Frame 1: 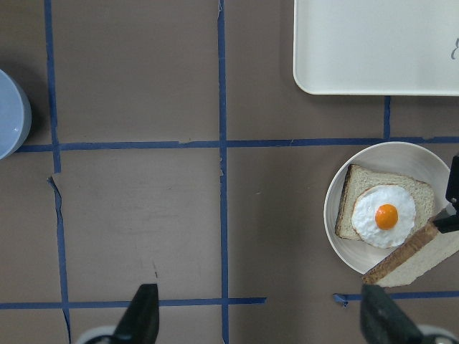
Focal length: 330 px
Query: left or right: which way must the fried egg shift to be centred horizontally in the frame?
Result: left
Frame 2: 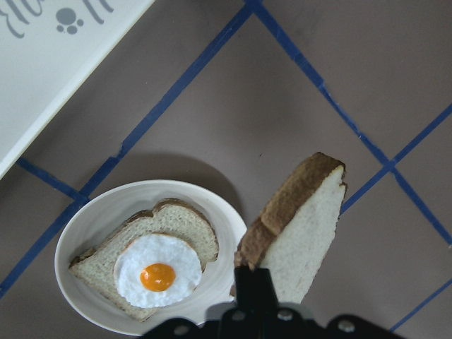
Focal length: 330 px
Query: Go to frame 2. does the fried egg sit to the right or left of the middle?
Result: left
